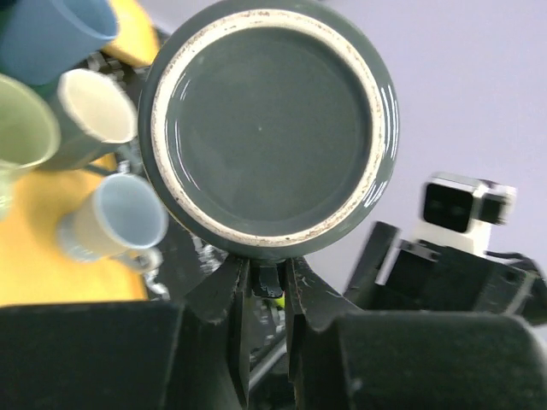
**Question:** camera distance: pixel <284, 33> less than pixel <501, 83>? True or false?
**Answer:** true

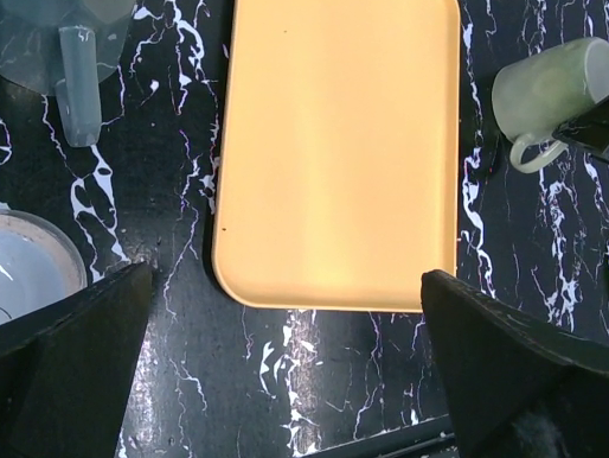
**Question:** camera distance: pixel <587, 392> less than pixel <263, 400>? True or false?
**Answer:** true

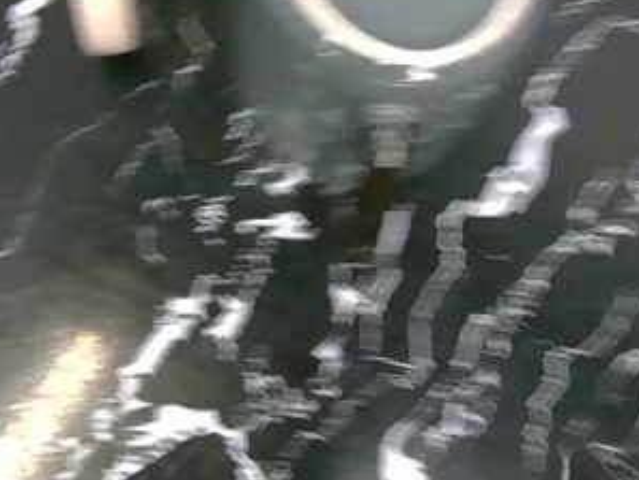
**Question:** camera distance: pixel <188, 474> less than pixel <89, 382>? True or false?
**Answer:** true

